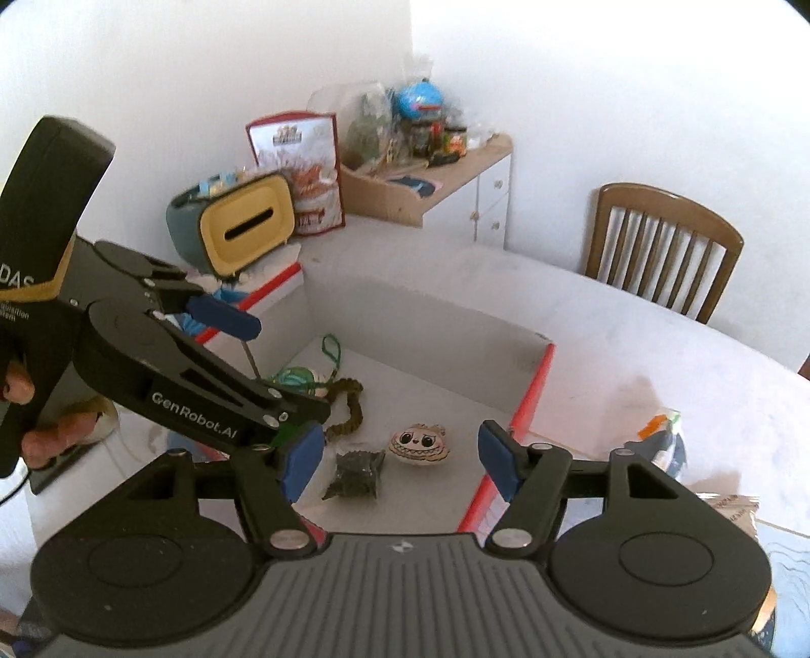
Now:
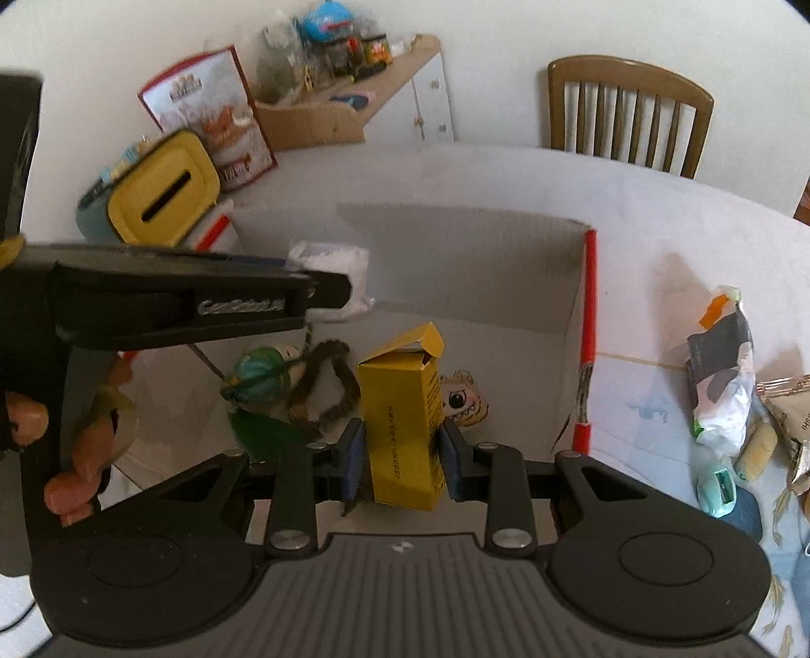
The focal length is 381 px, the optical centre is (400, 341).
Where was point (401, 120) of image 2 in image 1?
[460, 211]
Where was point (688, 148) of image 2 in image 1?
[712, 286]
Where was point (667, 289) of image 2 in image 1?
[627, 404]
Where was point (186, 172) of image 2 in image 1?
[270, 209]
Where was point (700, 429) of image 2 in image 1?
hidden
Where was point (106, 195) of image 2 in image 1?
[201, 205]
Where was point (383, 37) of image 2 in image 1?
[464, 130]
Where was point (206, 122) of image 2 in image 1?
[296, 171]
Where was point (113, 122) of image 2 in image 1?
[217, 140]
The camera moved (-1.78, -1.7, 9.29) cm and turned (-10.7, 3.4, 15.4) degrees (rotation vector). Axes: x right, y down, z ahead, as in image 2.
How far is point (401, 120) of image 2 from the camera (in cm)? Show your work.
In image 1: (460, 211)
Lens distortion: too large to triangulate
Estimated depth ≈ 68.4 cm
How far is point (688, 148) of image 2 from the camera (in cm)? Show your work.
In image 1: (712, 286)
Lens distortion: too large to triangulate
Estimated depth ≈ 69.7 cm
